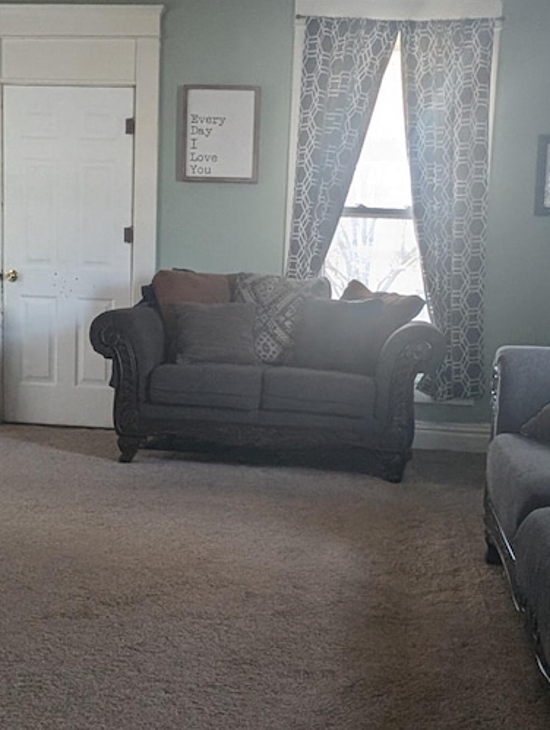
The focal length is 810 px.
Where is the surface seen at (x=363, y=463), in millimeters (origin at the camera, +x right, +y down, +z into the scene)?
(450, 497, 4062)

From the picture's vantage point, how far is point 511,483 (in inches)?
80.9

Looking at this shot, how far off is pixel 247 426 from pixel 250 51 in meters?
2.19

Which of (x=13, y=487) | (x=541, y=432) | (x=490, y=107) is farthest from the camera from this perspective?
(x=490, y=107)

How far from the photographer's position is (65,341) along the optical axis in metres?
4.86

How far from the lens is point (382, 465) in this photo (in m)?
3.74

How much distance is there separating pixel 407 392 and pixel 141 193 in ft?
6.72

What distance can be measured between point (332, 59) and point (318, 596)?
3.22 metres

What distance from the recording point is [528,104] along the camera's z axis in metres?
4.37

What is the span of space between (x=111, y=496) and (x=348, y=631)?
59.5 inches

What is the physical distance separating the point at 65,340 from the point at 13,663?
3187mm

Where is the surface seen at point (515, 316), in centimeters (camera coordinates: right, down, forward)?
(135, -27, 448)

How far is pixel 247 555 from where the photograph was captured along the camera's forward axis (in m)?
2.60

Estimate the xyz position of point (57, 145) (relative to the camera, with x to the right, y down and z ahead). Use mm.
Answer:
(-1238, -1255, 4768)

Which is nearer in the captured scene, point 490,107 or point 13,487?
point 13,487

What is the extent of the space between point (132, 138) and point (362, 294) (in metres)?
1.63

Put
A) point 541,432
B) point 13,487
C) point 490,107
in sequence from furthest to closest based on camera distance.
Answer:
point 490,107 > point 13,487 > point 541,432

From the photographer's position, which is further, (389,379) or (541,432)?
(389,379)

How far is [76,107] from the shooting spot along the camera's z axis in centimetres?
473

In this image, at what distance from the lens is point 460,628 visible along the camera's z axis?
2.09m

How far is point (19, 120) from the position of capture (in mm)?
4794

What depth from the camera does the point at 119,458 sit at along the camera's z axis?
400cm

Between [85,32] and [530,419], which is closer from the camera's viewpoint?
[530,419]
